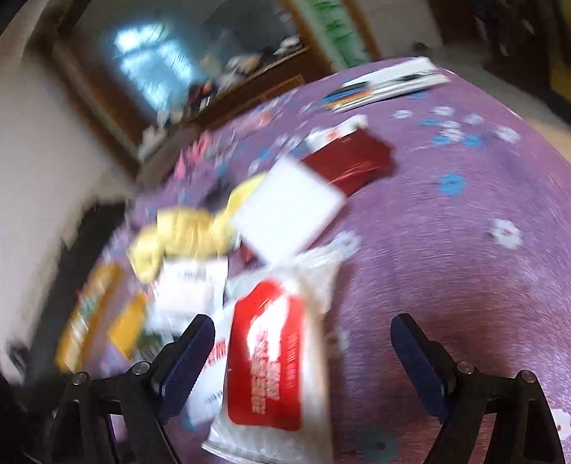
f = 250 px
[request] Give me the range from the camera to the white square pack at column 291, row 211. If something is missing from the image, reply N/A.
[reply] 193 millimeters
[request] What depth would a depth sensor at the camera report for the spot at column 422, row 353?
[reply] 69 millimeters
[request] Which sits further from the lens, the yellow cloth or the spot at column 304, row 37? If something is missing from the image, reply N/A.
[reply] The spot at column 304, row 37
[request] depth of the spot at column 378, row 94
[reply] 320 millimeters
